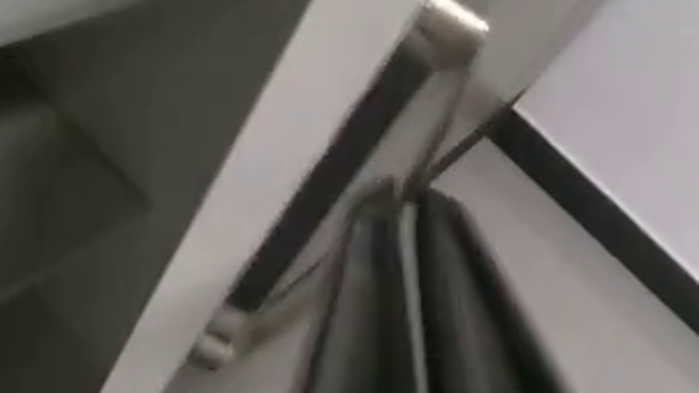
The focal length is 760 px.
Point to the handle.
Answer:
(452, 26)

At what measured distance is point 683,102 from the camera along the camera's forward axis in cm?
131.8

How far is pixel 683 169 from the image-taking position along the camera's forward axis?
1329 millimetres

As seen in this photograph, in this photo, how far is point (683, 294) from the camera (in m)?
1.282

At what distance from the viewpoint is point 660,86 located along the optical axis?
1.299 metres

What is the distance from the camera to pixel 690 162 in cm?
133.2

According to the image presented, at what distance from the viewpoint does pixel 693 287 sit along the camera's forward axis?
128.0cm

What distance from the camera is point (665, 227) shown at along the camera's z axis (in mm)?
1324
